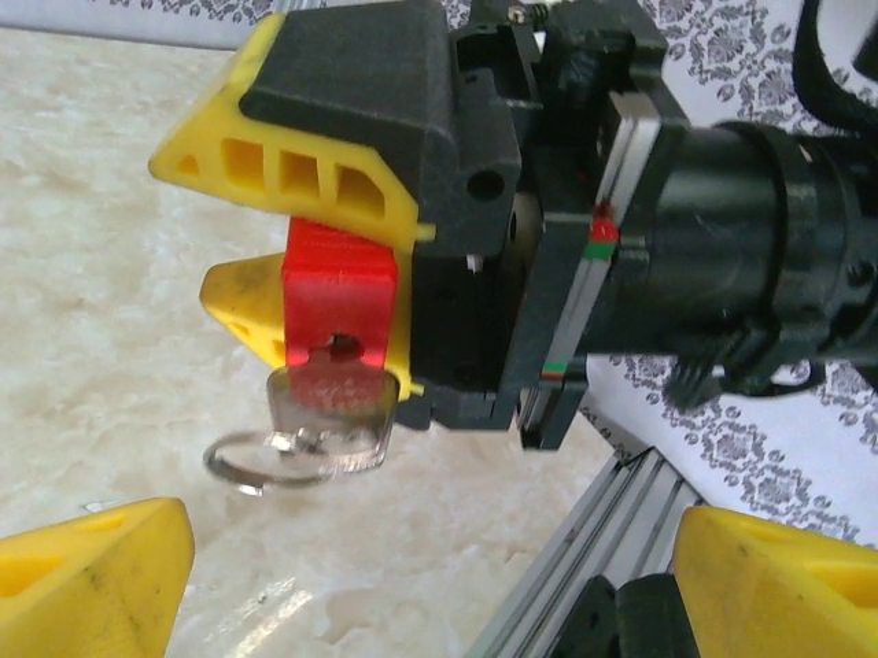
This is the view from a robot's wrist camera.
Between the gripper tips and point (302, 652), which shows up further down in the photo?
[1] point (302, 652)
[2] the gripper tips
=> 1
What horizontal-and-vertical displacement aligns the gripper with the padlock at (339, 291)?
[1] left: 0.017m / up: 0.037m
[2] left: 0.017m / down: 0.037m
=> 1
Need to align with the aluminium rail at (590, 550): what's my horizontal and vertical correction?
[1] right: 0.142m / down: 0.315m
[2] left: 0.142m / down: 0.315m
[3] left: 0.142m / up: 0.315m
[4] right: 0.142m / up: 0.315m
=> 1
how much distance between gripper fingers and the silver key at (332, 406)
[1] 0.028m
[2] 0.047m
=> 1
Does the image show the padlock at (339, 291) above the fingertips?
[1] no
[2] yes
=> 2
